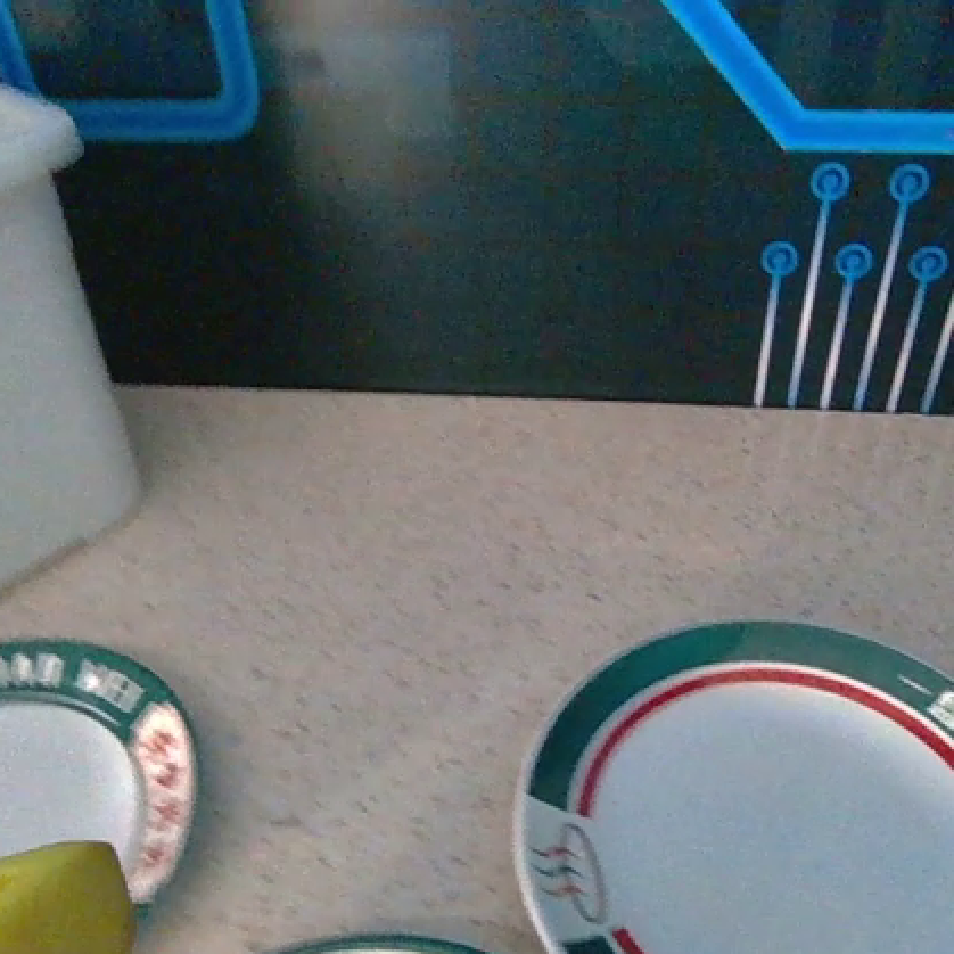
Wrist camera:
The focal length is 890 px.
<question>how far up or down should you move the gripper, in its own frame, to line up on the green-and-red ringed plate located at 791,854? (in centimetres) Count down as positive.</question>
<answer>14.6</answer>
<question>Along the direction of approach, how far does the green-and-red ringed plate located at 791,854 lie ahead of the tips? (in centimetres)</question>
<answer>15.2</answer>
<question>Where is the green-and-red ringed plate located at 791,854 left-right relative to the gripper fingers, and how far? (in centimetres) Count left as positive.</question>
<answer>-8.0</answer>
